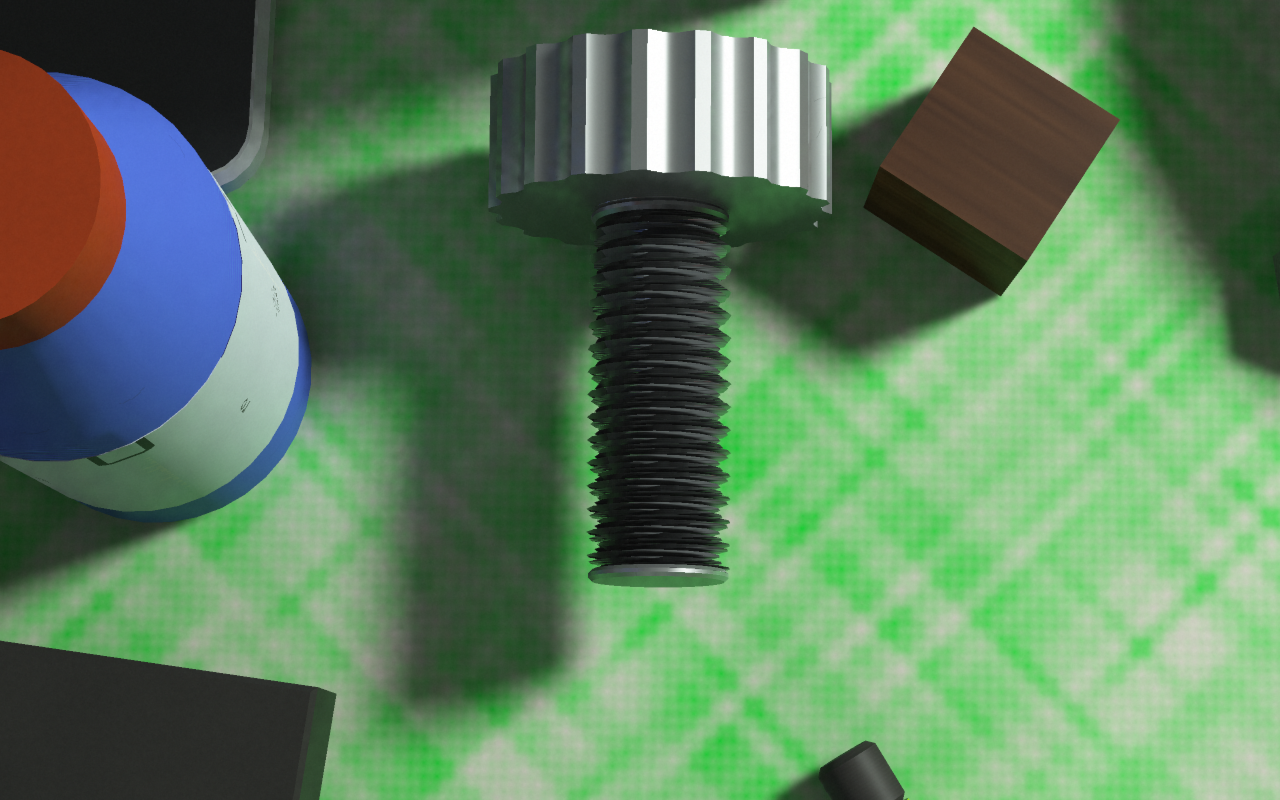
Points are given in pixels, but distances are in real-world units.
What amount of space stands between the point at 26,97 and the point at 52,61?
0.112 meters

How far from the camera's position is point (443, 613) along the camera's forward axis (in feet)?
1.168

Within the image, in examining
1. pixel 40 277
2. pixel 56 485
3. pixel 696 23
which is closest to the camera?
pixel 40 277

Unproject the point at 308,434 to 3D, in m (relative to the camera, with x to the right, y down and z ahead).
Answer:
(-0.049, 0.005, 0.360)

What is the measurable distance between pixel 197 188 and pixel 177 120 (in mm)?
80

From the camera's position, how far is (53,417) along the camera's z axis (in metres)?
0.276

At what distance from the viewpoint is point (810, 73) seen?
1.097 ft

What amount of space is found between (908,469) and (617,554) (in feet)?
0.176

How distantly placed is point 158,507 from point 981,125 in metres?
0.127

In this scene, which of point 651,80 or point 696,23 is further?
point 696,23

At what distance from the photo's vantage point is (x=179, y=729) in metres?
0.330

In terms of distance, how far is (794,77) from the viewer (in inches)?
12.93

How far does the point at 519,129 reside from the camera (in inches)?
13.03

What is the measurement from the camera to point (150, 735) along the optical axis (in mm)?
330

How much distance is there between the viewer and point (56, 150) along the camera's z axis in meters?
0.251

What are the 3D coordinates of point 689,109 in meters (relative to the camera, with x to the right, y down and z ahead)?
(0.006, -0.038, 0.320)

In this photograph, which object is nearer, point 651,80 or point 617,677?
point 651,80
